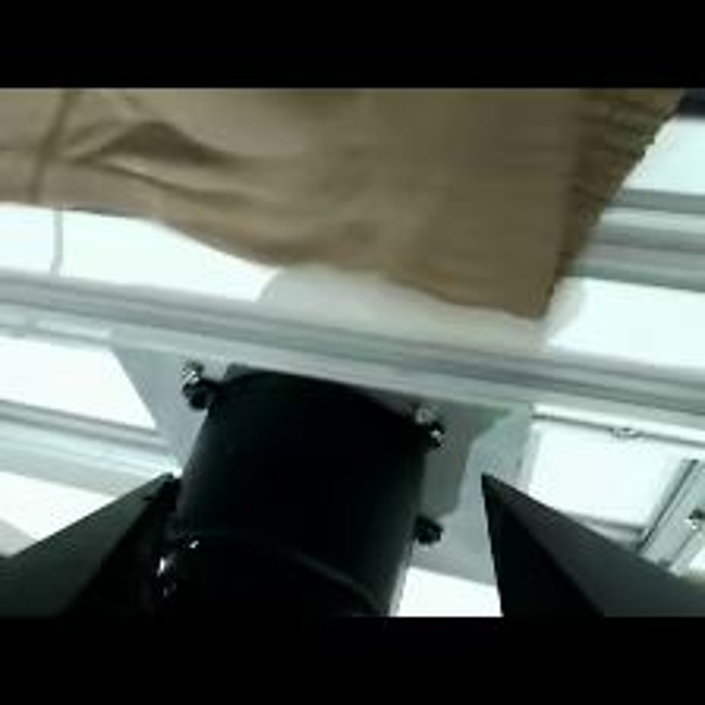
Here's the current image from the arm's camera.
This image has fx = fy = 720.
[INFO] viewer distance to the spot at (155, 517): 15 centimetres
[INFO] the spot at (631, 568) depth value: 12 centimetres
[INFO] less depth (the spot at (605, 215) vs the spot at (564, 546)): the spot at (564, 546)
[INFO] distance from camera to the spot at (605, 278): 27 centimetres
[INFO] range to the spot at (621, 561): 12 centimetres
[INFO] the spot at (155, 517) distance from the spot at (561, 303): 20 centimetres
[INFO] the spot at (561, 303) distance from viewpoint: 29 centimetres
